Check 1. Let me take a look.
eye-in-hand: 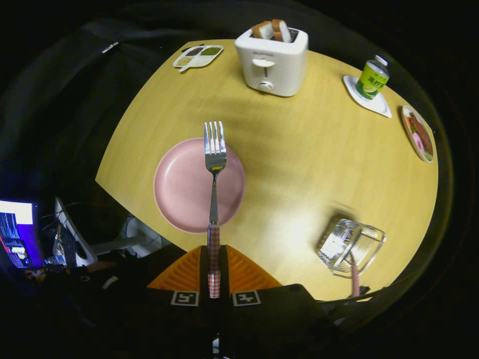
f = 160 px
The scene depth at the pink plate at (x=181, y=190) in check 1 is 13.6 in.
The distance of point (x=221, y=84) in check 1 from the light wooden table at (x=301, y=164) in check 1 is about 12.4 in.
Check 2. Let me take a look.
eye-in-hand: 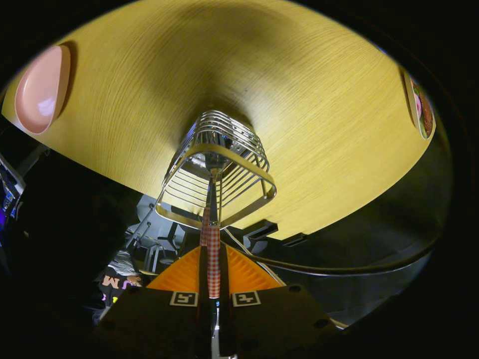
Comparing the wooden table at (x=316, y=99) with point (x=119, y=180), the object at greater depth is point (x=119, y=180).
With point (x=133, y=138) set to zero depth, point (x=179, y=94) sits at -1.4 in.
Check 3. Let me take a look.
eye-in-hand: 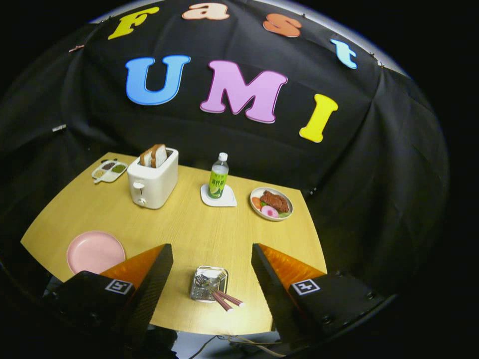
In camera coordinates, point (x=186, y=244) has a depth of 16.9 in.
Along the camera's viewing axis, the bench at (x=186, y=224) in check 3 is 19.7 in out.
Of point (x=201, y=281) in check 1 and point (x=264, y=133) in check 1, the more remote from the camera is point (x=264, y=133) in check 1.
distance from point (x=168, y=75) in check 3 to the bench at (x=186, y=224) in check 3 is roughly 27.7 in
